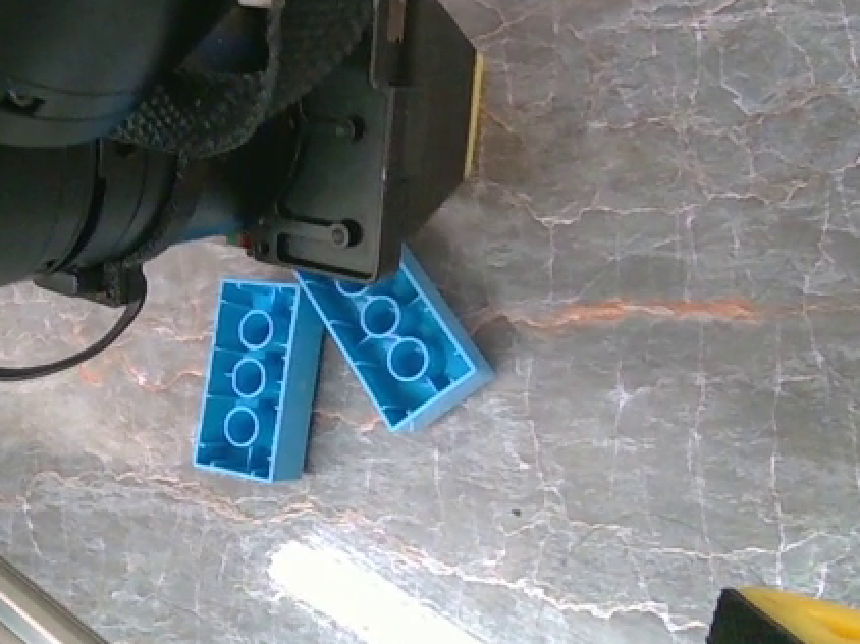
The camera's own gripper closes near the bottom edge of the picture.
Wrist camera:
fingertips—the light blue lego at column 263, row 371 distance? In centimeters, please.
About 16.8 cm.
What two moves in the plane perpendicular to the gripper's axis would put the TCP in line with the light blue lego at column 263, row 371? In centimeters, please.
2.3 cm left, 5.4 cm down.
